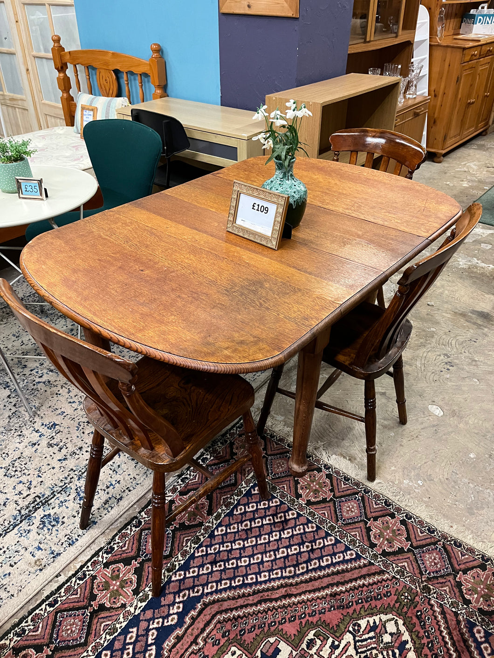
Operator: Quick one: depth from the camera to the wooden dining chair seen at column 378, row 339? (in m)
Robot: That's 1.88m.
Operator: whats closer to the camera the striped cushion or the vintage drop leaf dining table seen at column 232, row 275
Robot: The vintage drop leaf dining table, it seems.
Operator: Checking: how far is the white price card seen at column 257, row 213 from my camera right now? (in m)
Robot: Estimated at 1.93m.
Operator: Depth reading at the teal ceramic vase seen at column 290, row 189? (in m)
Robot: 1.93m.
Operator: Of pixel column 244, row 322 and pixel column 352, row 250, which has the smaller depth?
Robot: Pixel column 244, row 322 is closer to the camera.
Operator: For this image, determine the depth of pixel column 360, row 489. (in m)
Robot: The depth is 2.18m.
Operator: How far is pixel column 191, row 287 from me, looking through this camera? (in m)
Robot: Roughly 1.76m.
